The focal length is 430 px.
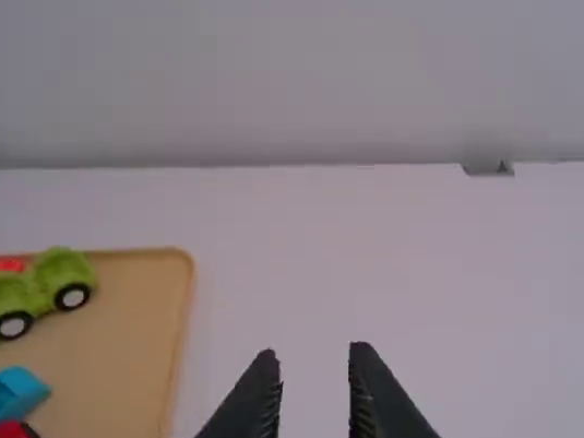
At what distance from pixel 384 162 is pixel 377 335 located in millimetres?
301

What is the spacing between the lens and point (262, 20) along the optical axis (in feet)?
1.56

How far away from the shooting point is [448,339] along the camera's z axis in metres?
0.36

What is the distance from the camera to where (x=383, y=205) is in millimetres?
498

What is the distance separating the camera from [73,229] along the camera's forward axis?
478 mm

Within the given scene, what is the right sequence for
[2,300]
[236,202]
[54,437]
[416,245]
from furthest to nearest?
[236,202]
[416,245]
[2,300]
[54,437]

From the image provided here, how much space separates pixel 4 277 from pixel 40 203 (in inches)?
6.12

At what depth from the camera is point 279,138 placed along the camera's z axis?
0.57 metres

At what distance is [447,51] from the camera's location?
0.50m

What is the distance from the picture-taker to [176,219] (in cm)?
48.9

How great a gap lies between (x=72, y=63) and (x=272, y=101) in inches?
9.38

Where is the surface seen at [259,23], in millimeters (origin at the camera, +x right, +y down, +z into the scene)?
(-37, -221, 480)

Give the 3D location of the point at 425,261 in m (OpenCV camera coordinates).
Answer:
(0.135, 0.043, 0.427)

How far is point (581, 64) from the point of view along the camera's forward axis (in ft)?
1.65

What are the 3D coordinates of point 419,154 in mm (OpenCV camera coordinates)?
(179, -90, 587)

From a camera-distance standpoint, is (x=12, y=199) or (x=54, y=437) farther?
(x=12, y=199)

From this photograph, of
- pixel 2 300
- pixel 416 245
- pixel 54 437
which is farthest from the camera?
pixel 416 245

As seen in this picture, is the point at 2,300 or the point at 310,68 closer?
the point at 2,300

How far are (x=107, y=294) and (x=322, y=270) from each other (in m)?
0.20

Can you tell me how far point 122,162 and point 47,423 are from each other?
367 mm

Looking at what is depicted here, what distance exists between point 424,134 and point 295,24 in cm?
22.3

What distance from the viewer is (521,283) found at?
399mm

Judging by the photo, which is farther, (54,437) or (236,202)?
(236,202)
